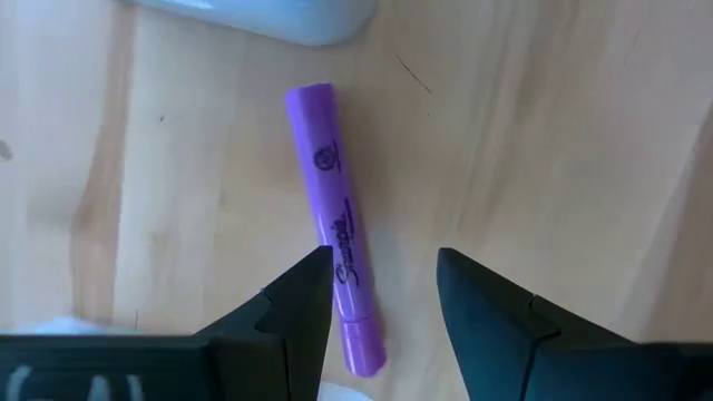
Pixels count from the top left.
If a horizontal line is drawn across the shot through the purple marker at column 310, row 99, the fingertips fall below it.
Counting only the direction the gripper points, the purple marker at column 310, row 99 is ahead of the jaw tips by 3.4 cm.
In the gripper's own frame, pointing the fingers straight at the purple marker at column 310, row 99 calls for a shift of 2.7 cm to the left and 4.7 cm up.
